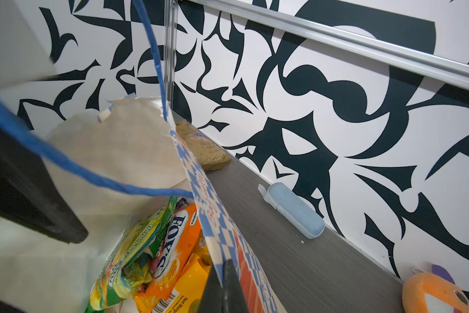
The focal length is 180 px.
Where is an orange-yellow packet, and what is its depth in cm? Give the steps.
Position in the image: (184, 228)
Edges: (160, 254), (184, 266)
Span in the image = √((184 − 160)² + (266 − 254)²) = 27 px
Real span ≈ 3.6 cm
Distance from the camera = focal length × real span ÷ span in the image = 180 × 3.6 ÷ 27 = 24.0 cm
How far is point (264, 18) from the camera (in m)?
0.47
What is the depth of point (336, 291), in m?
0.40
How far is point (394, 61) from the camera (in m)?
0.35
